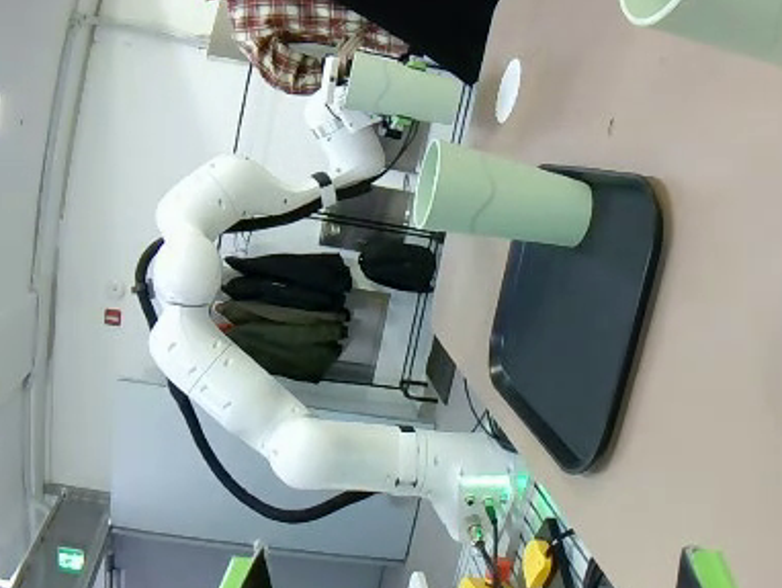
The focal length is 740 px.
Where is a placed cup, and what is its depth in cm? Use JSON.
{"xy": [473, 191], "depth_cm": 65.0}
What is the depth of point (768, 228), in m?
0.434
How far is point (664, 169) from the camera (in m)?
0.575
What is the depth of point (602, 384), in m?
0.627
